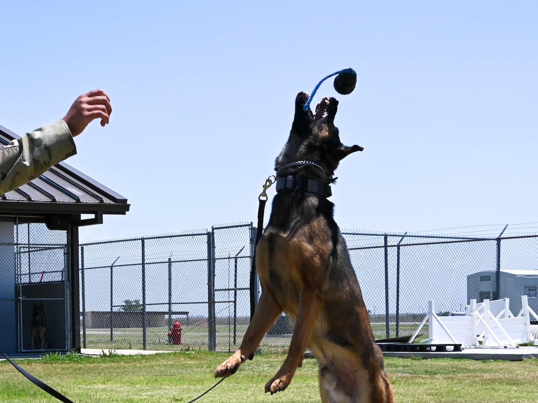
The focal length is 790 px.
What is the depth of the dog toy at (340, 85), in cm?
399.4
